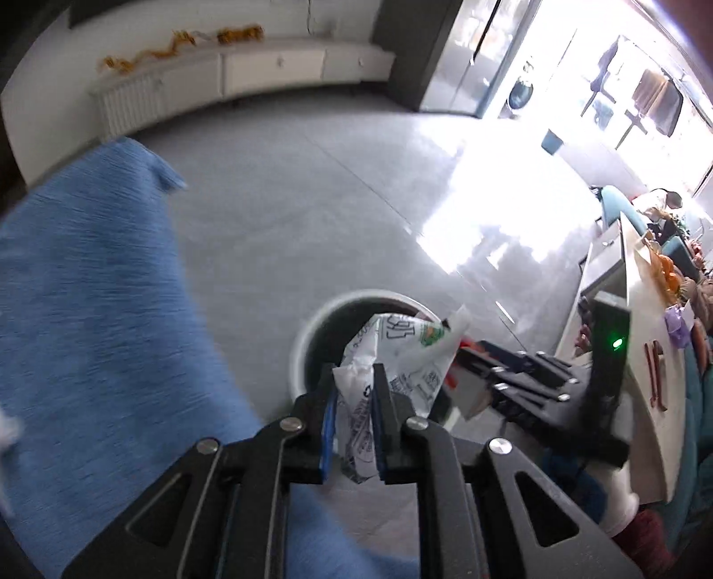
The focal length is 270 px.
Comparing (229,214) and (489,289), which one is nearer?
(229,214)

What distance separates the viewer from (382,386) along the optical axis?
0.327 ft

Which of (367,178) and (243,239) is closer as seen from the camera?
(243,239)

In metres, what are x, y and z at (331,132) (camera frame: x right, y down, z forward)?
(-0.101, -0.790, 1.114)

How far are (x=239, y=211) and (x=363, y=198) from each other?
417 millimetres

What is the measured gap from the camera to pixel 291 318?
629mm

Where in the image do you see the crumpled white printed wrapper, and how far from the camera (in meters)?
(400, 356), 0.140 meters

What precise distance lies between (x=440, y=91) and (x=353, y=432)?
2.099 m

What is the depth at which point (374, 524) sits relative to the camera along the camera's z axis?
437mm

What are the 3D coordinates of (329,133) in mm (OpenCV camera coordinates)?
(-107, -778, 1108)

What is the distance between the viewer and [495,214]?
110.2cm

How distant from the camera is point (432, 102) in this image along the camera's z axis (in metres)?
1.488

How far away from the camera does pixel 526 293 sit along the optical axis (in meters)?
0.895

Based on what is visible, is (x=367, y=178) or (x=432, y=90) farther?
(x=432, y=90)

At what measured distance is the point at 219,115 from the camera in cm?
104.5

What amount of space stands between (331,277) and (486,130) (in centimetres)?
213.9

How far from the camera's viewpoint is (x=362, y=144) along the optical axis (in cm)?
111.1

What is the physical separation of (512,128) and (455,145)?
5.919ft
